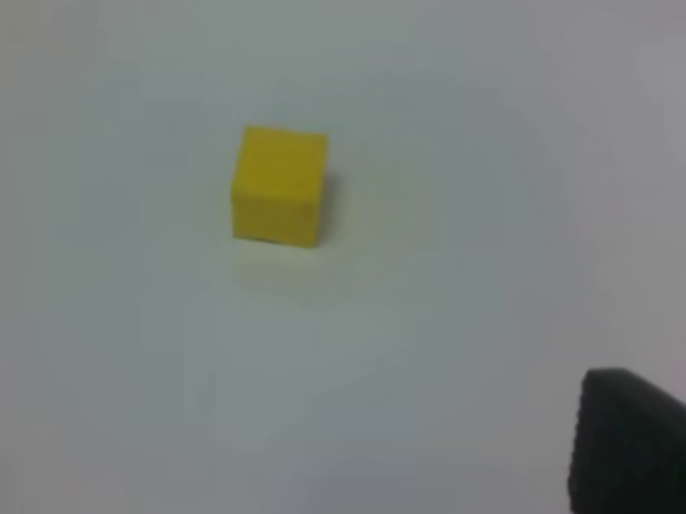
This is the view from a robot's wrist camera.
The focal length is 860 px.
Prompt: how far r the fingers from the yellow cube at x=278, y=187
Answer in inches.
Response: 10.7

